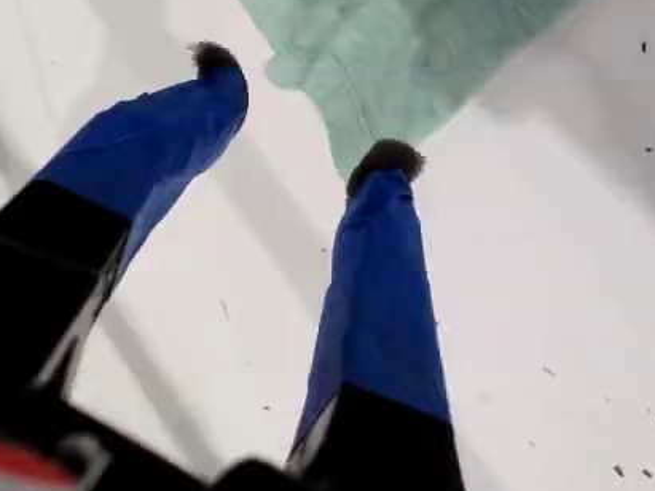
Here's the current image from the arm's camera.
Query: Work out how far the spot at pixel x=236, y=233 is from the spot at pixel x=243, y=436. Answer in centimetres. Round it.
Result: 11 centimetres
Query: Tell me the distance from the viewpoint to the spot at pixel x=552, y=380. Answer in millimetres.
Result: 242 millimetres
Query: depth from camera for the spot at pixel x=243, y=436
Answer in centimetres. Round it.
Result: 37 centimetres
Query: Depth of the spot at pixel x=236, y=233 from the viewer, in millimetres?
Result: 313 millimetres
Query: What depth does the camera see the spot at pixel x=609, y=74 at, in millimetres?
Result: 197 millimetres
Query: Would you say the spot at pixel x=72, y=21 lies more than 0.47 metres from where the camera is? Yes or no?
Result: No
